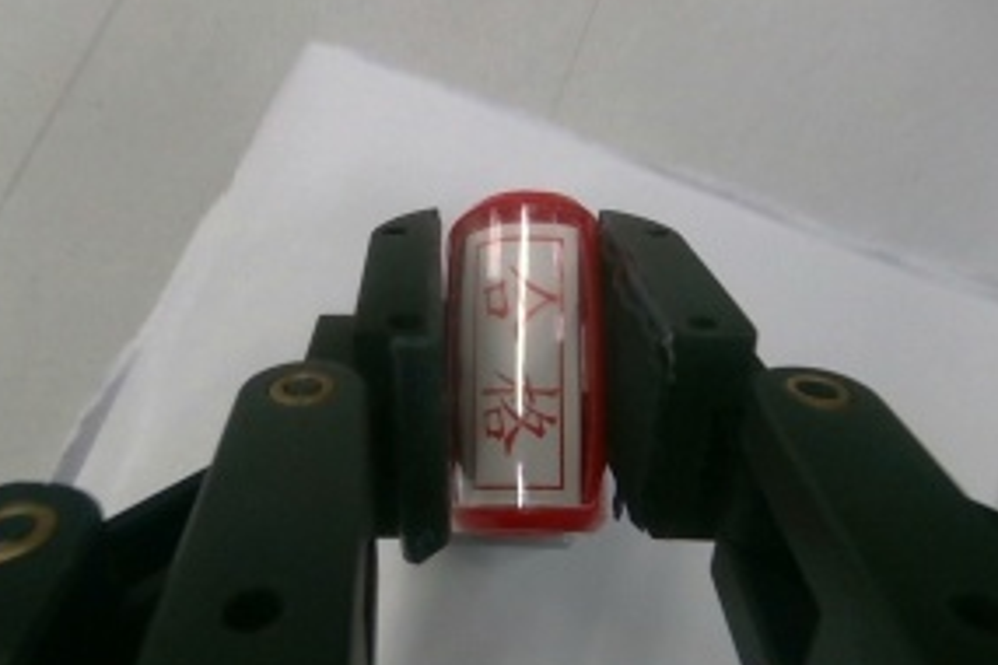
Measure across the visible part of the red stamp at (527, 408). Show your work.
Real span ≈ 4.8 cm
Edge pixels: (527, 190), (527, 537)
Span in pixels = 537 − 190 = 347 px
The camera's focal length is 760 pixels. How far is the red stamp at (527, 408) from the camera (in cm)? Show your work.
Depth = focal length × real span ÷ span in pixels = 760 × 4.8 ÷ 347 = 10.5 cm
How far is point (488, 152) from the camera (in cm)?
15.0
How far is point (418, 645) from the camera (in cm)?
12.8
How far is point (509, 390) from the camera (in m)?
0.102
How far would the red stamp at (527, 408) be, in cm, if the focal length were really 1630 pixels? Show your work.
Depth = focal length × real span ÷ span in pixels = 1630 × 4.8 ÷ 347 = 22.5 cm
